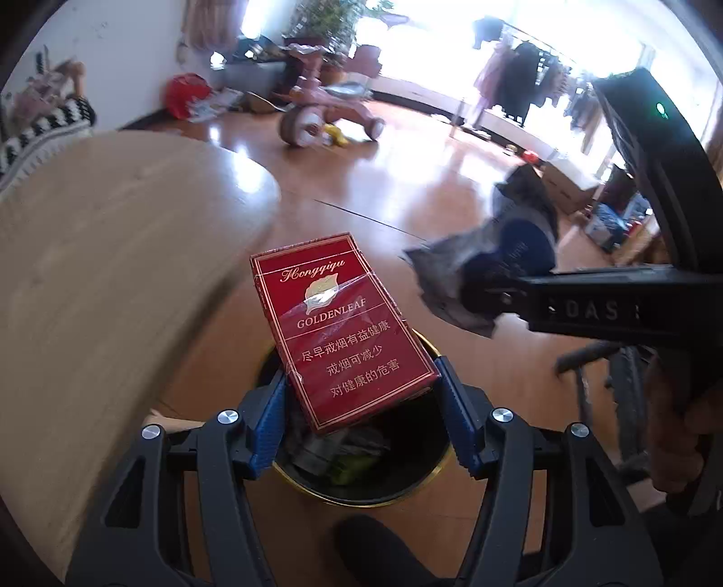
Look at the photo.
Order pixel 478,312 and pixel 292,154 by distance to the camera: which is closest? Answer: Pixel 478,312.
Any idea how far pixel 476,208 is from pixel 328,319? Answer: 129 cm.
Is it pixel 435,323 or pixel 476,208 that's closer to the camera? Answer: Pixel 435,323.
